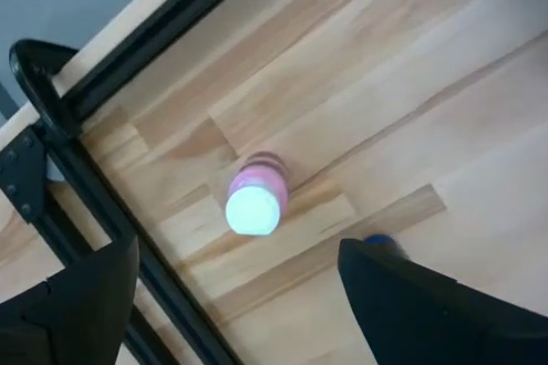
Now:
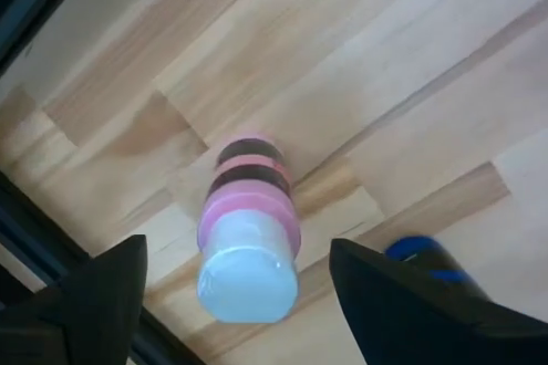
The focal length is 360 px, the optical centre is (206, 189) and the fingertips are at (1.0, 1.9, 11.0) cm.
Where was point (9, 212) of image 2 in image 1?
[99, 188]
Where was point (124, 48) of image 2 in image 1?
[192, 88]
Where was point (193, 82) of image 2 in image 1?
[234, 113]
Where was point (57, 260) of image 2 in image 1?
[124, 225]
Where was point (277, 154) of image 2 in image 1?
[284, 164]
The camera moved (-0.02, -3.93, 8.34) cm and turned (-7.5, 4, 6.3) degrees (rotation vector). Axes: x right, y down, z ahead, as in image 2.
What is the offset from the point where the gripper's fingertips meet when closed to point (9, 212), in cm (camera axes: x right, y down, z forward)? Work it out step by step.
Match in image 1: (99, 188)
Lens distortion: small
Without the rotation = (99, 188) rotated by (7.5, -4, -6.3) degrees = (68, 154)
Shift in x = 68 - 9 = 59 px
Pixels from centre = 68 - 206 = -138 px
Depth = (focal length * move right - pixels from centre * move ahead) / shift = (360 * (-0.02) - (-138) * 8.34) / 59 = (-7.2 - (-1150.92)) / 59 = 1143.72 / 59 = 19.4 cm
Right of the camera: about -10.8 cm
Down from the camera: about 1.3 cm
From the fingertips = (right, down, depth) - fingertips = (-10.8, 1.3, 19.4) - (1.0, 1.9, 11.0) = (-11.8, -0.6, 8.4) cm
Between the fingers? no
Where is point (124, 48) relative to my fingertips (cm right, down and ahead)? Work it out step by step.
Match in image 1: (192, 88)
Lens distortion: small
Without the rotation = (192, 88) rotated by (7.5, -4, -6.3) degrees = (151, 38)
Shift in x = 151 - 124 = 27 px
Pixels from centre = 151 - 206 = -55 px
Depth = (focal length * move right - pixels from centre * move ahead) / shift = (360 * (-0.02) - (-55) * 8.34) / 27 = (-7.2 - (-458.7)) / 27 = 451.5 / 27 = 16.7 cm
Right of the camera = (x - centre x) * depth / focal length = (124 - 206) * 16.7 / 360 = -3.8 cm
Down from the camera = (y - centre y) * depth / focal length = (48 - 189) * 16.7 / 360 = -6.5 cm
From the fingertips = (right, down, depth) - fingertips = (-3.8, -6.5, 16.7) - (1.0, 1.9, 11.0) = (-4.8, -8.4, 5.7) cm
Between the fingers? no
